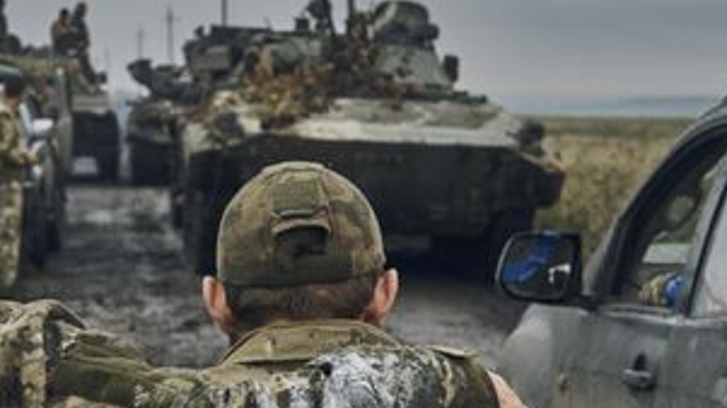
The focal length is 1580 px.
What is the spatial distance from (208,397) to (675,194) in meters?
2.64

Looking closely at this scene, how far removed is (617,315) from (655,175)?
43 centimetres

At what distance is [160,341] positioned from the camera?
9734 millimetres

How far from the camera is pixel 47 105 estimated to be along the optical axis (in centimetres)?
1651

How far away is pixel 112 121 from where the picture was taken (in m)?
23.8

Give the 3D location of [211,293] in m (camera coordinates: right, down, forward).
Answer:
(-0.23, 0.14, 2.40)

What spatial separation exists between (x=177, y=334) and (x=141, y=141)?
1322cm

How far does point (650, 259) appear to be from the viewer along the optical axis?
14.9ft

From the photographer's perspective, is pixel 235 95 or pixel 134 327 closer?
pixel 134 327

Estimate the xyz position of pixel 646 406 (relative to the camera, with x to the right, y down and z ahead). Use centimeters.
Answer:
(67, 48, 381)

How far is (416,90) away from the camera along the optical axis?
14.4 metres

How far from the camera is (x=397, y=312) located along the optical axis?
11.2 meters

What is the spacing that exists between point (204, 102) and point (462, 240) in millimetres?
2997

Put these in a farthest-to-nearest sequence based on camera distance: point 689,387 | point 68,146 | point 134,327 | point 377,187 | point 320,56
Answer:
1. point 68,146
2. point 320,56
3. point 377,187
4. point 134,327
5. point 689,387

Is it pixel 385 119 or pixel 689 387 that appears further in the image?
pixel 385 119

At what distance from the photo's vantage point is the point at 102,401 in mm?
2000

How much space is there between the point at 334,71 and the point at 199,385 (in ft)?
39.9

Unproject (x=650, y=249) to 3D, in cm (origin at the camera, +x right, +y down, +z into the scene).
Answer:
(81, 13, 455)

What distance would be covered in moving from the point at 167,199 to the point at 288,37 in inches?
218

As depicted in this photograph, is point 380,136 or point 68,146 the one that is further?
point 68,146

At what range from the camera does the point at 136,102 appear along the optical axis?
2386 cm

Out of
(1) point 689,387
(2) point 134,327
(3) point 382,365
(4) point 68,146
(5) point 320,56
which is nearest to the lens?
(3) point 382,365

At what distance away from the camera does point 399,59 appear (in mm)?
15501
